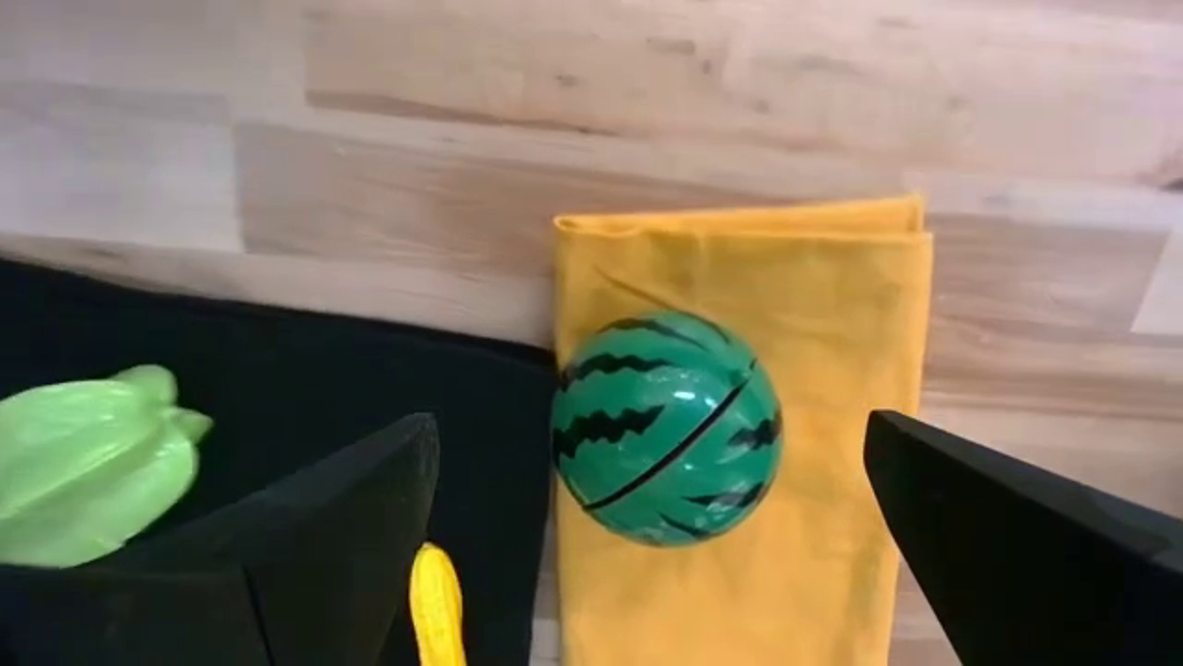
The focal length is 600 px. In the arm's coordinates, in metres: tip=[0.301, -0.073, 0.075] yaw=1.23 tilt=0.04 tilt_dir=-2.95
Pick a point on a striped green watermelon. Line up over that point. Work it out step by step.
Striped green watermelon: pixel (666, 426)
Spot straight below the gripper: (652, 371)
Error right in the image ~ 0.004 m
Error up in the image ~ -0.010 m
Image right, in the arm's axes = (cos(yaw), sin(yaw)) = (cos(1.23), sin(1.23)) = (0.334, 0.942)
Image up, in the arm's axes = (-sin(yaw), cos(yaw)) = (-0.942, 0.334)
Move = error right * image right + error up * image up = 0.004 * (0.334, 0.942) + (-0.010) * (-0.942, 0.334) = (0.011, 0.000) m
Target = tip + move = (0.301, -0.073) + (0.011, 0.000) = (0.312, -0.073) m
Length of the move = sqrt(0.011**2 + 0.000**2) = 0.011 m
Lined up to begin with (within 0.02 m)? 0.011 < 0.02, so yes
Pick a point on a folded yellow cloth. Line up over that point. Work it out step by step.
Folded yellow cloth: pixel (814, 315)
Spot straight below the gripper: (652, 371)
Error right in the image ~ 0.053 m
Error up in the image ~ -0.001 m
Image right, in the arm's axes = (cos(yaw), sin(yaw)) = (cos(1.23), sin(1.23)) = (0.334, 0.942)
Image up, in the arm's axes = (-sin(yaw), cos(yaw)) = (-0.942, 0.334)
Move = error right * image right + error up * image up = 0.053 * (0.334, 0.942) + (-0.001) * (-0.942, 0.334) = (0.019, 0.050) m
Target = tip + move = (0.301, -0.073) + (0.019, 0.050) = (0.320, -0.023) m
Length of the move = sqrt(0.019**2 + 0.050**2) = 0.053 m
Lined up to begin with (within 0.02 m)? 0.053 >= 0.02, so no
